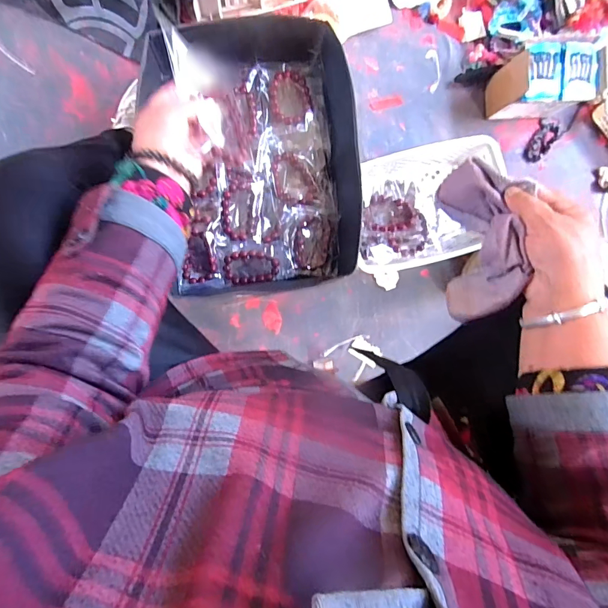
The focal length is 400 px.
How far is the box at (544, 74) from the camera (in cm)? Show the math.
Opposite edges: (485, 88), (604, 84)
Actual span ≈ 22.1 cm
Span in pixels = √((604 - 485)² + (88 - 84)²) = 119 px
Distance = focal length × actual span / span in pixels = 400 × 22.1 / 119 = 74.3 cm
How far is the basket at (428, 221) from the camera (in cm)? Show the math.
Opposite edges: (360, 172), (506, 172)
Actual span ≈ 27.4 cm
Span in pixels = 506 - 360 = 146 px
Distance = focal length × actual span / span in pixels = 400 × 27.4 / 146 = 75.1 cm
